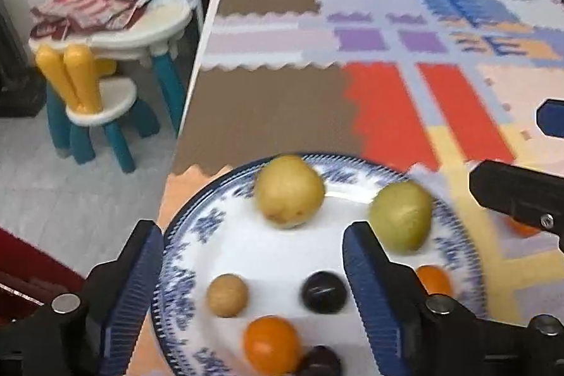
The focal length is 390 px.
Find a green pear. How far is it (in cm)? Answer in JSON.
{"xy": [401, 215], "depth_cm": 22.7}
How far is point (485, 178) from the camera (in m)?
0.12
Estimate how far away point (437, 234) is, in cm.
25.0
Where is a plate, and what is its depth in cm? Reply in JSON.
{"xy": [187, 269], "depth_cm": 24.0}
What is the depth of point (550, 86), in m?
0.40
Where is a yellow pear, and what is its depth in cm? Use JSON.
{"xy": [290, 200], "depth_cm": 25.0}
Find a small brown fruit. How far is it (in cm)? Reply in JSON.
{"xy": [226, 294], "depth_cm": 21.3}
